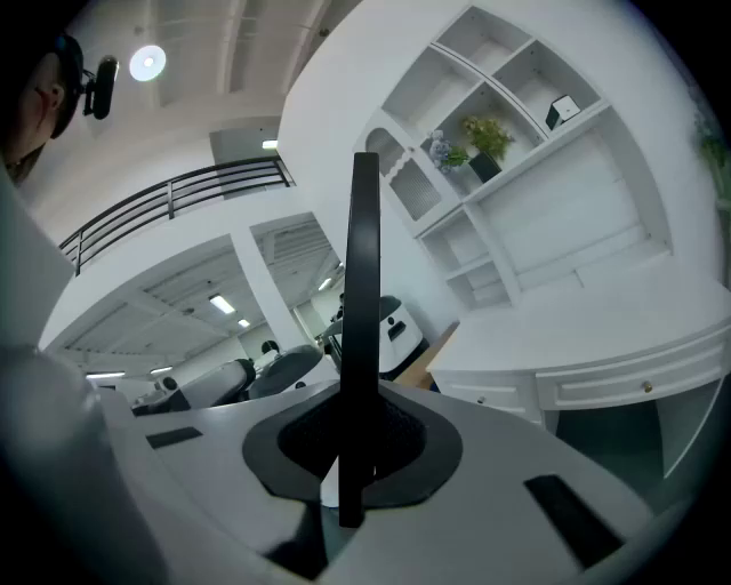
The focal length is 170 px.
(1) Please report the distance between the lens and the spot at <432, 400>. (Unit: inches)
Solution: Looks like 2.9 in.
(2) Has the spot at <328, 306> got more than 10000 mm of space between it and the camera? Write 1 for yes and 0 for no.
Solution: 0
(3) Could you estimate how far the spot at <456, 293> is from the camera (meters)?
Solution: Roughly 0.845 m.
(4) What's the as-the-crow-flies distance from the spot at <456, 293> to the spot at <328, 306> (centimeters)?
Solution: Close to 613.2 cm.
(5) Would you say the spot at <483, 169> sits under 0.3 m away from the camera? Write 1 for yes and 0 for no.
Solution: 0
